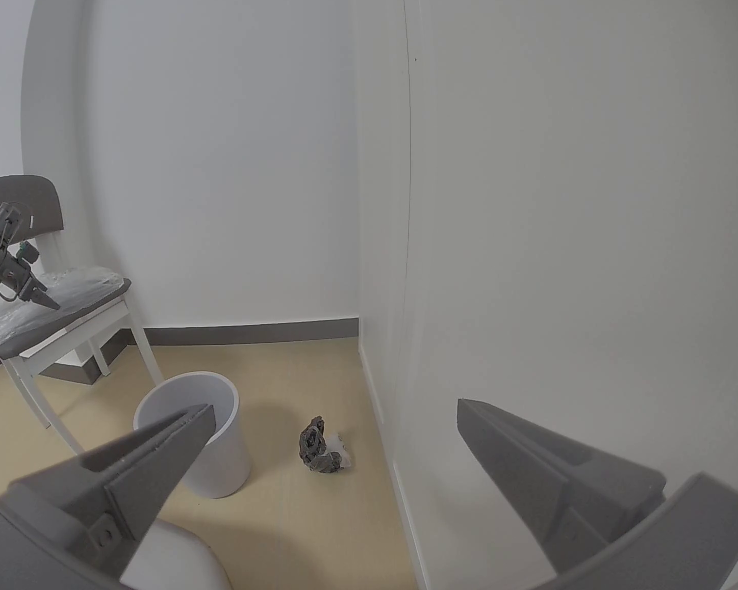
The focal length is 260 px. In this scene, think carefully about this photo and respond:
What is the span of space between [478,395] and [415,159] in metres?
0.259

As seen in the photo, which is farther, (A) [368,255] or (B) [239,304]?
(B) [239,304]

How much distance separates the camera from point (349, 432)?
0.695 m

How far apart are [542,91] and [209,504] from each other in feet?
2.706

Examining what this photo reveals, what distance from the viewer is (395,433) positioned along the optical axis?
0.467 metres

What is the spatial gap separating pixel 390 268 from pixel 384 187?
13.8cm

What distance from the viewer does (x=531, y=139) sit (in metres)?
0.127

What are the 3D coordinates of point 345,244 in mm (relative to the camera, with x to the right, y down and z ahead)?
(-86, -184, 942)

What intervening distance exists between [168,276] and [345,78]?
977 mm

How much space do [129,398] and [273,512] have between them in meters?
0.666

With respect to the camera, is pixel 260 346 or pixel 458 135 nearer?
pixel 458 135

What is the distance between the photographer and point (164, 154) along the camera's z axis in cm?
66.0

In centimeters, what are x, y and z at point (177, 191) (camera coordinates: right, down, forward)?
(-66.5, -36.0, 72.4)

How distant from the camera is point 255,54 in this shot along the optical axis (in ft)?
1.945

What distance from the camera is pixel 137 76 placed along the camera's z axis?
1.655 feet

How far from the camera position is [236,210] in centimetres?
80.6

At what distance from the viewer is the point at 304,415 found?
738mm

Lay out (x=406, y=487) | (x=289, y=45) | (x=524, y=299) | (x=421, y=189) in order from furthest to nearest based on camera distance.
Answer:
(x=289, y=45), (x=406, y=487), (x=421, y=189), (x=524, y=299)

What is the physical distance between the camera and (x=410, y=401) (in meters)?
0.381

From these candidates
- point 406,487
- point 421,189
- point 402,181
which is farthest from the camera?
point 406,487

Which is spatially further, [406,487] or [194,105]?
[194,105]

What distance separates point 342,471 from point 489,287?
24.17 inches

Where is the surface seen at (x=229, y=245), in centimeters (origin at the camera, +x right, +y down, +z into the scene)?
(-50.1, -17.5, 85.0)
